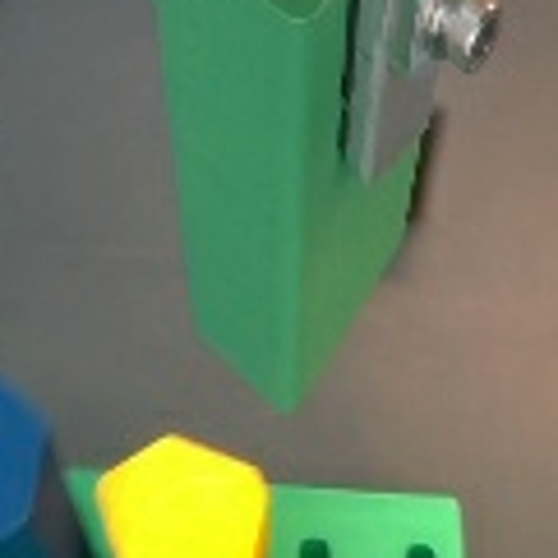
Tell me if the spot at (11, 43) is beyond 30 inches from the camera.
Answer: no
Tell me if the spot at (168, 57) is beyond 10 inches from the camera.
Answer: no
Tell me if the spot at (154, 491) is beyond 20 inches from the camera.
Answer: no
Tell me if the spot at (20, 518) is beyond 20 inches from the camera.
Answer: no
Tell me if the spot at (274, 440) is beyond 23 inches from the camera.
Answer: no
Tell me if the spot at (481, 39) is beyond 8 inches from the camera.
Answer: no
